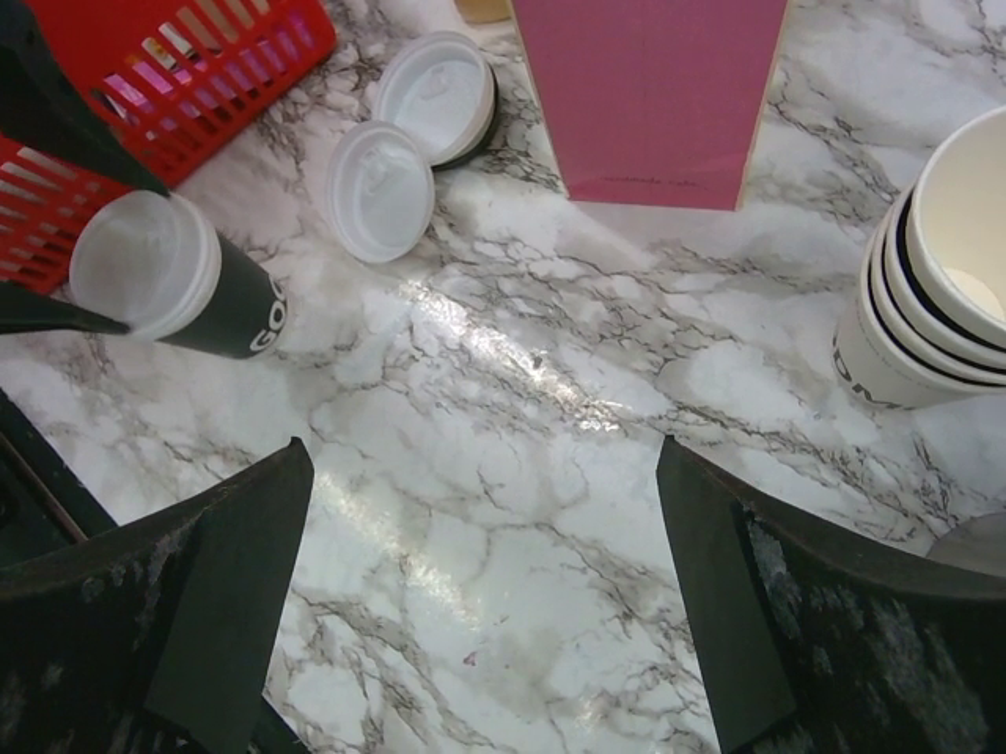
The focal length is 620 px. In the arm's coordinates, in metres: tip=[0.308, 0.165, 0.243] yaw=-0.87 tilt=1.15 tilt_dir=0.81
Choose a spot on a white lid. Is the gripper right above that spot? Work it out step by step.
White lid: pixel (379, 172)
Spot straight below the gripper: (589, 513)
Gap right in the image ≈ -0.129 m
Gap up in the image ≈ 0.230 m
Image right, in the arm's axes = (cos(yaw), sin(yaw)) = (cos(-0.87), sin(-0.87)) = (0.645, -0.764)
Image up, in the arm's axes = (-sin(yaw), cos(yaw)) = (0.764, 0.645)
Move = gap right * image right + gap up * image up = -0.129 * (0.645, -0.764) + 0.230 * (0.764, 0.645) = (0.093, 0.247) m
Goal = tip + move = (0.308, 0.165) + (0.093, 0.247) = (0.401, 0.412) m
Length of the move = sqrt(0.093^2 + 0.247^2) = 0.264 m
Lined up (within 0.02 m)? 0.264 >= 0.02, so no
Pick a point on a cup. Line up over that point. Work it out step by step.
Cup: pixel (151, 266)
Spot straight below the gripper: (589, 513)
Gap right in the image ≈ -0.222 m
Gap up in the image ≈ 0.132 m
Image right, in the arm's axes = (cos(yaw), sin(yaw)) = (cos(-0.87), sin(-0.87)) = (0.645, -0.764)
Image up, in the arm's axes = (-sin(yaw), cos(yaw)) = (0.764, 0.645)
Move = gap right * image right + gap up * image up = -0.222 * (0.645, -0.764) + 0.132 * (0.764, 0.645) = (-0.042, 0.255) m
Goal = tip + move = (0.308, 0.165) + (-0.042, 0.255) = (0.266, 0.420) m
Length of the move = sqrt((-0.042)^2 + 0.255^2) = 0.258 m
Lined up before the move (within 0.02 m)? 0.258 >= 0.02, so no
